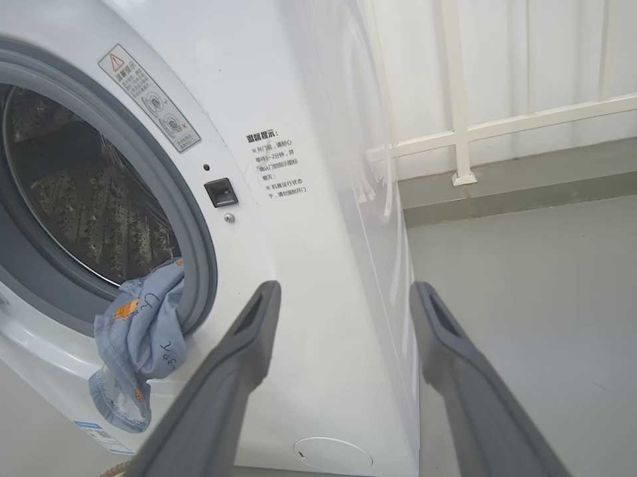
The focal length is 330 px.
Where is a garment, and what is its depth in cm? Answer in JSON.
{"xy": [139, 336], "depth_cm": 32.4}
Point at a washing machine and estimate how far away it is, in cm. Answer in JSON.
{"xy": [147, 131], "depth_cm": 23.7}
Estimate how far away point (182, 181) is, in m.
0.253
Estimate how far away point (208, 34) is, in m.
0.175
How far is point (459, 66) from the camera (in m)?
0.781
